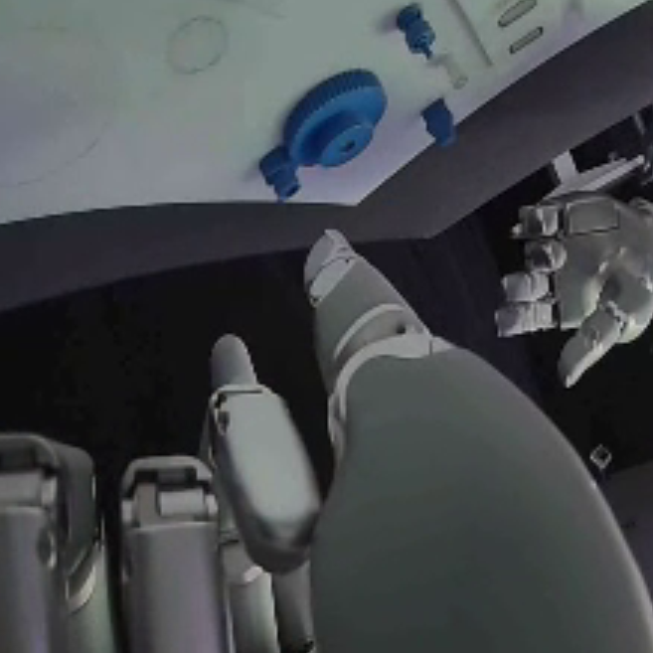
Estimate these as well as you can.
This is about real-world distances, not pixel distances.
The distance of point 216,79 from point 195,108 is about 0.016 meters.
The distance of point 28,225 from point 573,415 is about 3.321 meters.
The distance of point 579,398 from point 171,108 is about 3.256 meters.
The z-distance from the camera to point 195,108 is 0.165 meters.
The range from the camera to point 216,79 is 0.156 meters.
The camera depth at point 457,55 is 0.222 meters.
